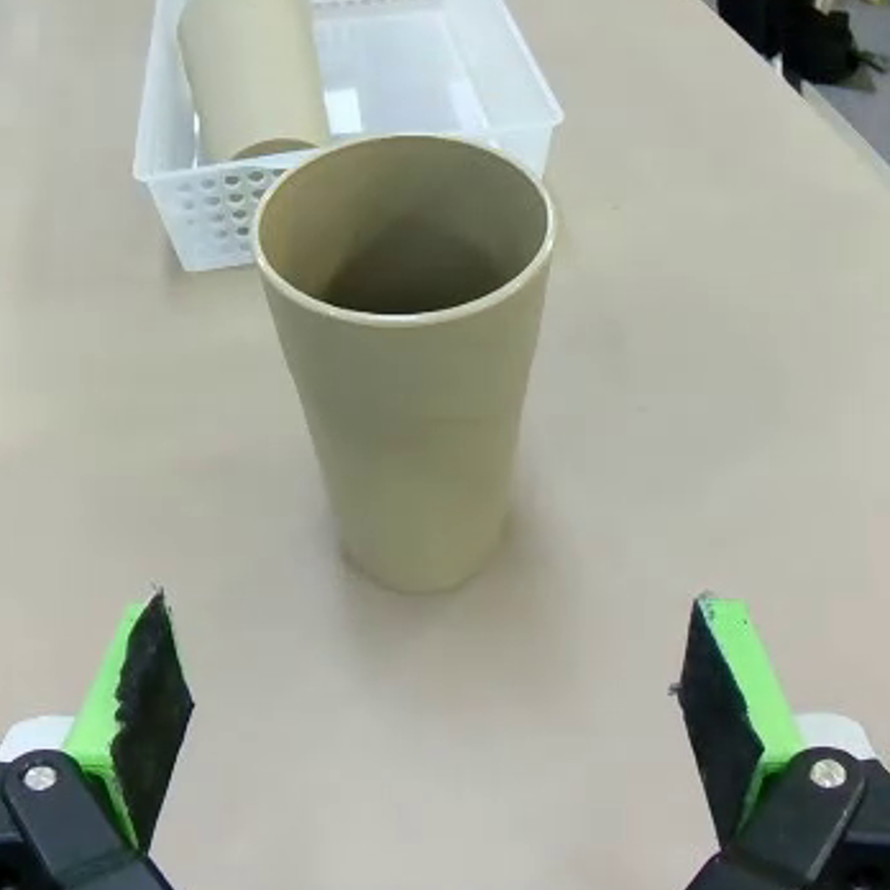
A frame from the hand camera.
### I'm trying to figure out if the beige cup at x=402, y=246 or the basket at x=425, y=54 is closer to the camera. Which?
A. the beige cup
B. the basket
A

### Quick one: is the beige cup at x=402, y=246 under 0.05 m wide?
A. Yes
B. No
B

